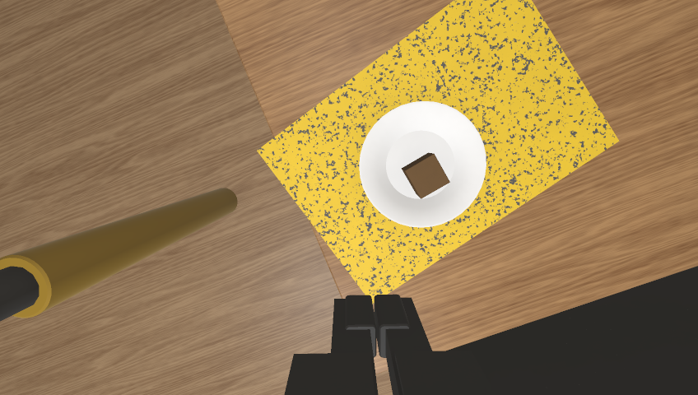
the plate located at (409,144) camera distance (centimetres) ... 43.8
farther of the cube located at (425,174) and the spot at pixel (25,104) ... spot at pixel (25,104)
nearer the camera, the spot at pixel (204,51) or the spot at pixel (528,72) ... spot at pixel (528,72)
